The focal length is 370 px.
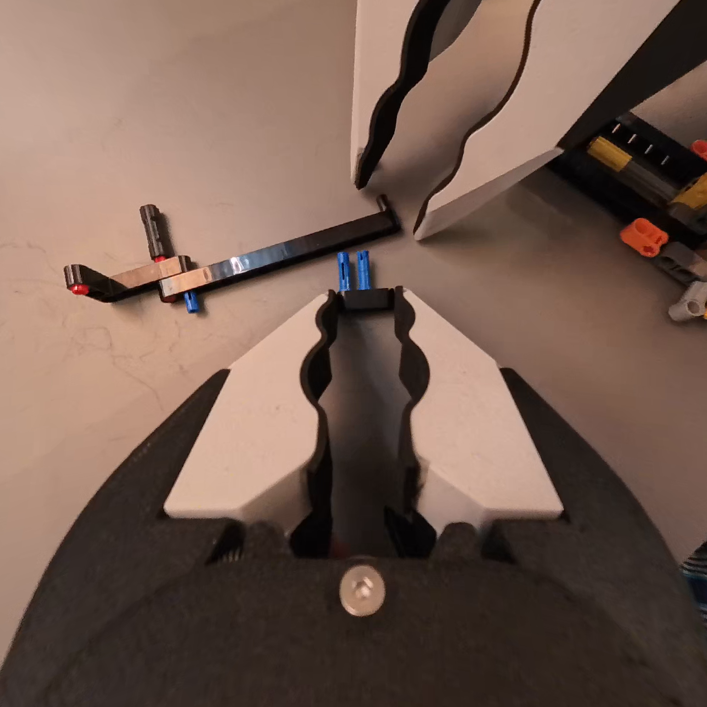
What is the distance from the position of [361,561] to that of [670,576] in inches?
1.78

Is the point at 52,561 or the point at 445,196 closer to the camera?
the point at 52,561

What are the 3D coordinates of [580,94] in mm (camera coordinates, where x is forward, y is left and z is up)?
(86, -57, 65)

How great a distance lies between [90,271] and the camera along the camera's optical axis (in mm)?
141

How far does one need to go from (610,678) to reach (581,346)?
12.8 centimetres

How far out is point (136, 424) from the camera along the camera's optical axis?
15.2 centimetres

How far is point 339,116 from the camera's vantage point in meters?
0.164

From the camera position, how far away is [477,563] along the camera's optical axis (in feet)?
0.174

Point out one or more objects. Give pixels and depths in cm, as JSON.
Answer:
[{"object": "small black connector", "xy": [365, 302], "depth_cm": 14.5}]

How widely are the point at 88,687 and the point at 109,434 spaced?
126mm

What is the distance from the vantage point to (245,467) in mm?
72

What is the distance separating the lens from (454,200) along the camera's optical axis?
0.123m

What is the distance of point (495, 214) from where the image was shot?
0.507 feet

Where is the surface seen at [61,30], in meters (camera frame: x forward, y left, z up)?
(0.176, 0.141, 0.159)

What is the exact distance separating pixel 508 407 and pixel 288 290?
103 millimetres

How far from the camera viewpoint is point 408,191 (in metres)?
0.158

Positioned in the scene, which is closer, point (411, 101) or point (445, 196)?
point (445, 196)

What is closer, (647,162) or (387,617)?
(387,617)
